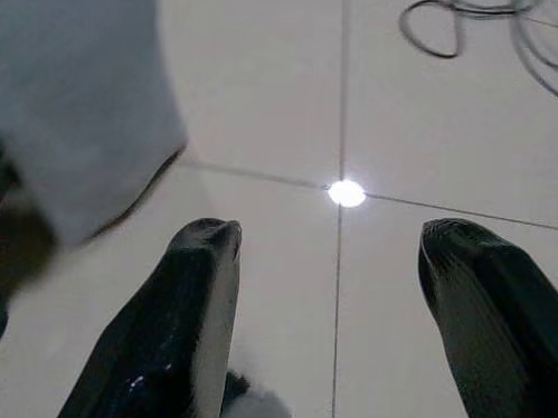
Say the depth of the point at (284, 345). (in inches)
about 24.3 inches
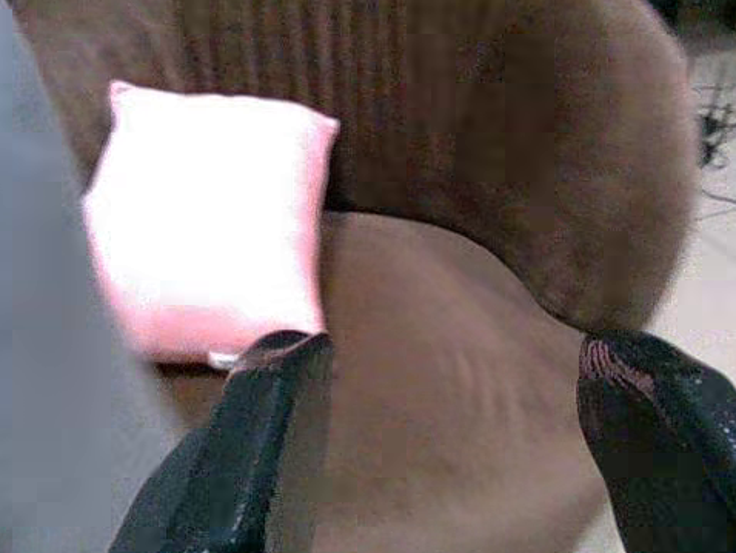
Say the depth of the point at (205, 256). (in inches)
about 21.4 inches
